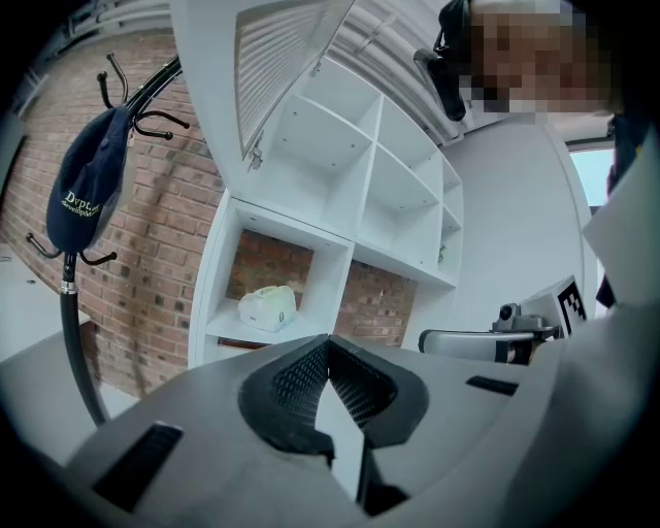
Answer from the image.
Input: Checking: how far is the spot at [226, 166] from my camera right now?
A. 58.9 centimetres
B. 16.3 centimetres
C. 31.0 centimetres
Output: B
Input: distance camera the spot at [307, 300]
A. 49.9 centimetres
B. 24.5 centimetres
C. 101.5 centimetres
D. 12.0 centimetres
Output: A
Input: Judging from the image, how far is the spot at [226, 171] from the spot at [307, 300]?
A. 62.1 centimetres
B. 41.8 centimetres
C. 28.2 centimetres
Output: B
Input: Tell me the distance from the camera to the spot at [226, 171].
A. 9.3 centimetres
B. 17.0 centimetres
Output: B
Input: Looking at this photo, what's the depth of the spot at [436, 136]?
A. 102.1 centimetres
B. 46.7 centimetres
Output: A
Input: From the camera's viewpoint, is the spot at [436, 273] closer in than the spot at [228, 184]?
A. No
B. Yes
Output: A
